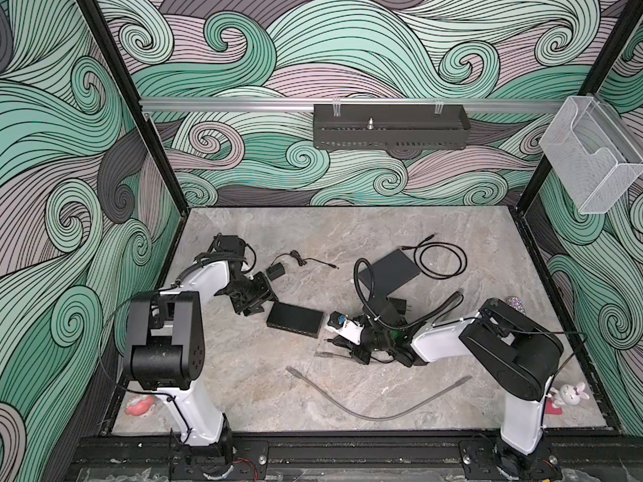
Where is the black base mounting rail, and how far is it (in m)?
(89, 453), 0.767 m
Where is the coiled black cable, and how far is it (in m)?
(419, 249), 1.132 m
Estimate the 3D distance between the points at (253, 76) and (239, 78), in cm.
3.9
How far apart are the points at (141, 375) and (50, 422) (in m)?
0.40
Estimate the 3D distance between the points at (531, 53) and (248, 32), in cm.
70.5
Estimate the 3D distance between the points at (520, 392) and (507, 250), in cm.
71.5
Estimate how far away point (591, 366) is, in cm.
93.9
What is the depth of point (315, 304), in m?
1.00
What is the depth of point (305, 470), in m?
0.74
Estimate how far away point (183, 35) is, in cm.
86.3
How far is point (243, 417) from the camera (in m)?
0.81
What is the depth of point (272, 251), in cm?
112.2
